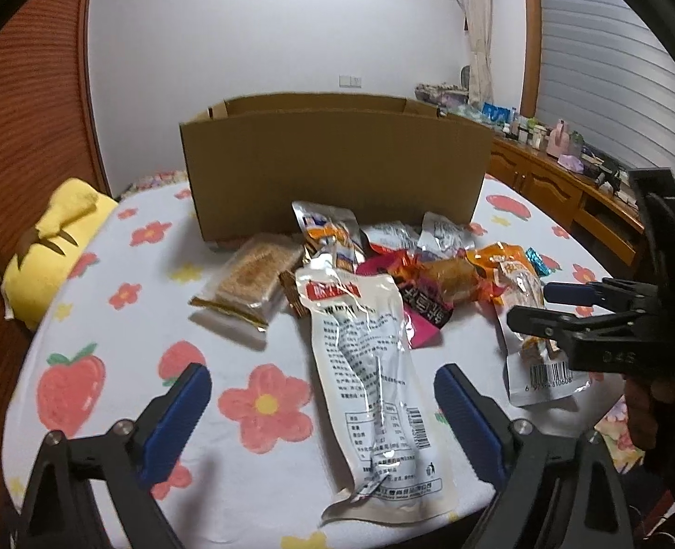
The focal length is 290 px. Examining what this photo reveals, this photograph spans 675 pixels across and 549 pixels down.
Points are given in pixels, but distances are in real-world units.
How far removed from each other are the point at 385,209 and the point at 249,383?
0.211 m

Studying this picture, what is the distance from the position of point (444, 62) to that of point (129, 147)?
101.87 inches

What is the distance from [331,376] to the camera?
0.481 feet

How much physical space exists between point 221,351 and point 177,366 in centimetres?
3.3

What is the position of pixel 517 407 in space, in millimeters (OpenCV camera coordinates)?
(120, 86, 147)

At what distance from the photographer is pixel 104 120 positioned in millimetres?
1352

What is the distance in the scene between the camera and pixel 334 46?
158.8 cm

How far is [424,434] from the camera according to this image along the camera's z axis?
5.21 inches

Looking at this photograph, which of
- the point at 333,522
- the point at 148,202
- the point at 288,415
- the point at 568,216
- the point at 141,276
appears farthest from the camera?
the point at 568,216

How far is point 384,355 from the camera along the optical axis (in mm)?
155

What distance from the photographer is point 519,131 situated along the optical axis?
1.414 meters

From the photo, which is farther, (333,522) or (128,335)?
(128,335)

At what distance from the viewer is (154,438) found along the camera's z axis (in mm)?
58

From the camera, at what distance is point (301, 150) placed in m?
0.229

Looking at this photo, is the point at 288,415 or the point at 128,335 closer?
the point at 288,415

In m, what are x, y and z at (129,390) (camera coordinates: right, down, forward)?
(-0.136, 0.076, 0.141)

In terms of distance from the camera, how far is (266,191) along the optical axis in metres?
0.250

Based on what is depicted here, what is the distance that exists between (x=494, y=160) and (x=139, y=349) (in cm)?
180.1

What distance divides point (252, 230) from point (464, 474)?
268mm

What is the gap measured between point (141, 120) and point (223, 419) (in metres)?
2.255

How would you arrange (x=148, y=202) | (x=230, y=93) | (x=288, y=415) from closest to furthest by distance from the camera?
(x=288, y=415) < (x=148, y=202) < (x=230, y=93)

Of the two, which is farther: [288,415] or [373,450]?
[288,415]

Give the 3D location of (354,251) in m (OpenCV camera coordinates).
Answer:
(0.014, -0.019, 0.237)
